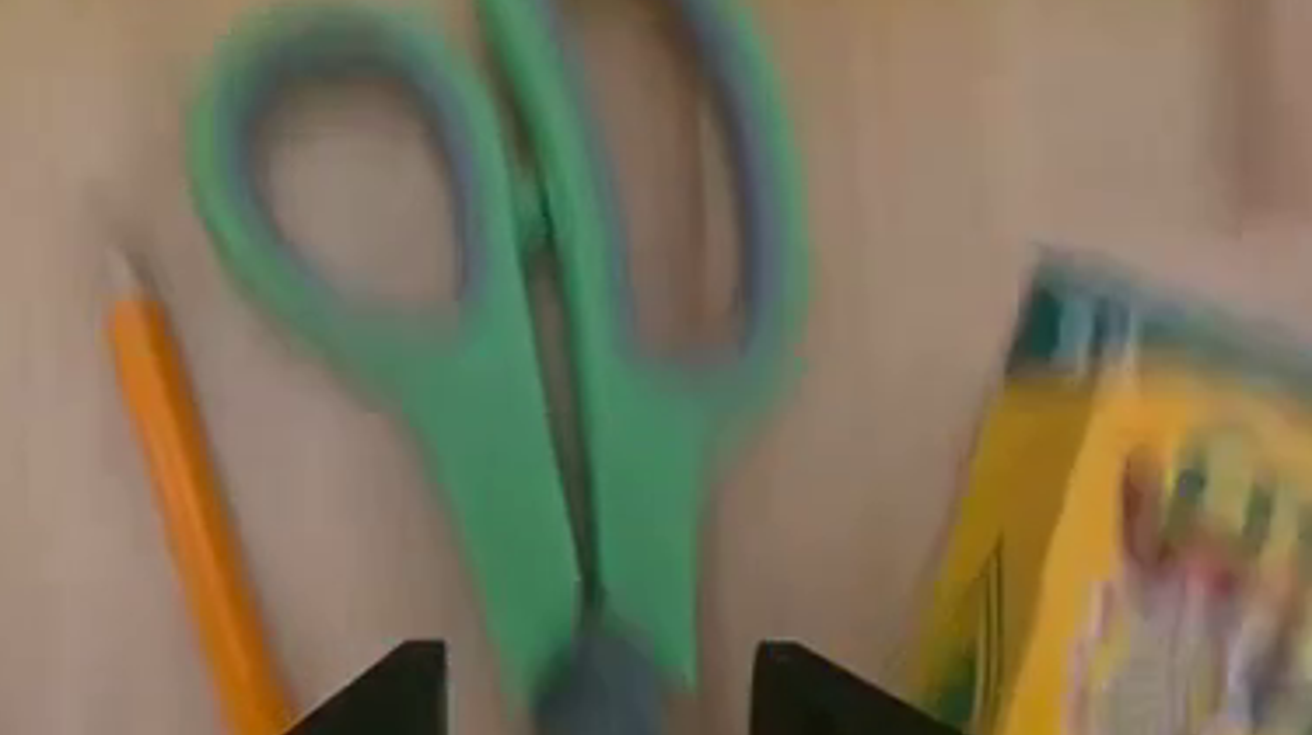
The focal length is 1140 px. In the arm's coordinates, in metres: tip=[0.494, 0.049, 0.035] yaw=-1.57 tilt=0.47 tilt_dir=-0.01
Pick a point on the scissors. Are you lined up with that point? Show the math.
Scissors: at (589, 586)
Going straight down, the gripper lands at: (593, 667)
Error right in the picture ≈ 0.000 m
Error up in the picture ≈ 0.010 m
Picture right, in the arm's axes = (cos(yaw), sin(yaw)) = (cos(-1.57), sin(-1.57)) = (0.001, -1.000)
Picture up, in the arm's axes = (-sin(yaw), cos(yaw)) = (1.000, 0.001)
Move = error right · picture right + error up · picture up = 0.000 · (0.001, -1.000) + 0.010 · (1.000, 0.001) = (0.010, 0.000) m
Target = tip + move = (0.494, 0.049) + (0.010, 0.000) = (0.504, 0.049) m
Distance to move = √(0.010² + 0.000²) = 0.010 m
Lined up (within 0.02 m)? 0.010 < 0.02, so yes
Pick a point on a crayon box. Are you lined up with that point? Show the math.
Crayon box: at (1271, 635)
Going straight down, the gripper lands at: (593, 667)
Error right in the picture ≈ 0.073 m
Error up in the picture ≈ 0.004 m
Picture right, in the arm's axes = (cos(yaw), sin(yaw)) = (cos(-1.57), sin(-1.57)) = (0.001, -1.000)
Picture up, in the arm's axes = (-sin(yaw), cos(yaw)) = (1.000, 0.001)
Move = error right · picture right + error up · picture up = 0.073 · (0.001, -1.000) + 0.004 · (1.000, 0.001) = (0.004, -0.073) m
Target = tip + move = (0.494, 0.049) + (0.004, -0.073) = (0.498, -0.024) m
Distance to move = √(0.004² + (-0.073)²) = 0.073 m
Lined up (within 0.02 m)? 0.073 ≥ 0.02, so no
